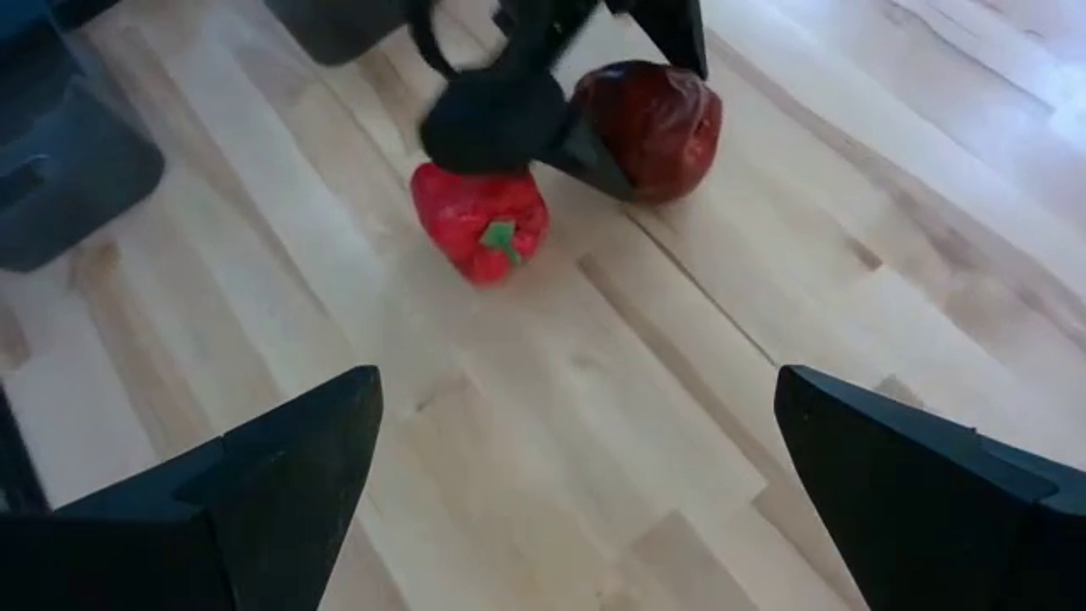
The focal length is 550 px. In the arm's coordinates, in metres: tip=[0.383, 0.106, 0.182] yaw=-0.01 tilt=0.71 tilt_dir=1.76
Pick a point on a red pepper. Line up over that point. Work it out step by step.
Red pepper: at (484, 218)
Where the gripper would land: (624, 459)
Offset right in the picture ≈ -0.064 m
Offset up in the picture ≈ 0.114 m
Picture right, in the arm's axes = (cos(yaw), sin(yaw)) = (cos(-0.01), sin(-0.01)) = (1.000, -0.010)
Picture up, in the arm's axes = (-sin(yaw), cos(yaw)) = (0.010, 1.000)
Move = offset right * picture right + offset up * picture up = -0.064 * (1.000, -0.010) + 0.114 * (0.010, 1.000) = (-0.063, 0.115) m
New position = tip + move = (0.383, 0.106) + (-0.063, 0.115) = (0.320, 0.221) m
Length of the move = sqrt((-0.063)^2 + 0.115^2) = 0.131 m
Lined up already (within 0.02 m)? 0.131 >= 0.02, so no
